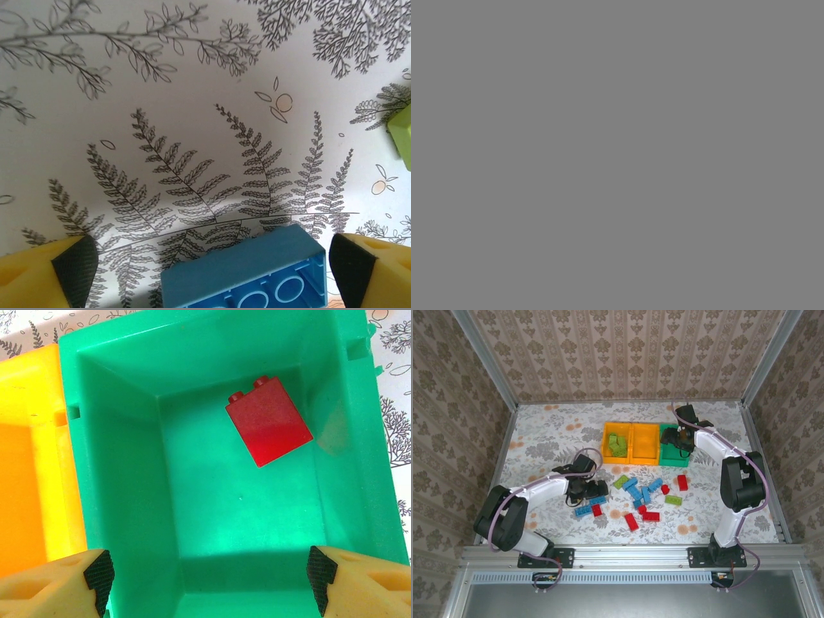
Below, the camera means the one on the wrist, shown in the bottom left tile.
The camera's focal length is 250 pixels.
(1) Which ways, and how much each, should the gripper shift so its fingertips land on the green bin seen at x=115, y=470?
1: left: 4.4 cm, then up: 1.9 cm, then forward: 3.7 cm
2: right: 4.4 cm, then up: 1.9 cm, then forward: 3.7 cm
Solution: 1
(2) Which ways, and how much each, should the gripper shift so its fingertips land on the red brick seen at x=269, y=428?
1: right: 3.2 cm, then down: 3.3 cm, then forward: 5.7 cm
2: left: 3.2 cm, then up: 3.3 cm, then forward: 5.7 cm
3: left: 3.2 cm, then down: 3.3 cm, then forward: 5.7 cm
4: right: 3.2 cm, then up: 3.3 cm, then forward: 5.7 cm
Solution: 4
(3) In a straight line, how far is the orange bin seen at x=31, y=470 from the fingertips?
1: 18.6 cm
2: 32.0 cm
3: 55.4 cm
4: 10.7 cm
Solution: 1
